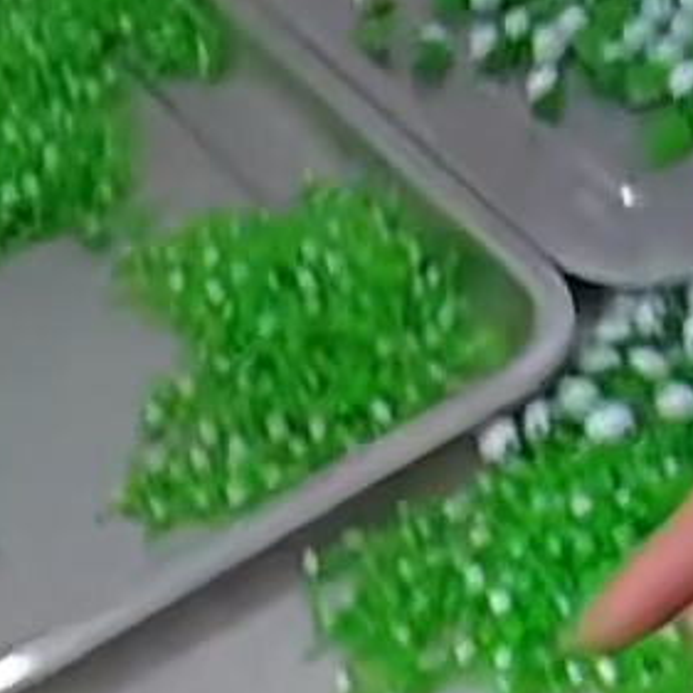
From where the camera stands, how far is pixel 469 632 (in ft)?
1.41

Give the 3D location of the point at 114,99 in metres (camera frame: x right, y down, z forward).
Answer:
(-0.097, -0.102, 0.609)

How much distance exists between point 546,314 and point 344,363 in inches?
2.85

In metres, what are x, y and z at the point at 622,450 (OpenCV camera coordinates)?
(0.086, 0.033, 0.462)

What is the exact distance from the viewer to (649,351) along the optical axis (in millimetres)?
493

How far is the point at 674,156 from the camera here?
1.869 ft

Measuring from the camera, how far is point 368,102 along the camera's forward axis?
23.68 inches

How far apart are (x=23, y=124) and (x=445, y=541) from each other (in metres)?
0.27

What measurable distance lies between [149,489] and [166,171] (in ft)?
0.55

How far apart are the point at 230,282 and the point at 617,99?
175 millimetres

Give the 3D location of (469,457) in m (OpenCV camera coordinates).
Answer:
(0.039, 0.036, 0.468)

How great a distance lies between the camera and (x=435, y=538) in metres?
0.45

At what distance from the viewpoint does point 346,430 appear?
487mm

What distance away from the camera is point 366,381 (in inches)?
19.56

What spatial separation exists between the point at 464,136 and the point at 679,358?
0.20 m

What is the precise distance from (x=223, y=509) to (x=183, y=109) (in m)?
0.20

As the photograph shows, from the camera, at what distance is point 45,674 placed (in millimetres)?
420

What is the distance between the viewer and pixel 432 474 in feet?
1.53
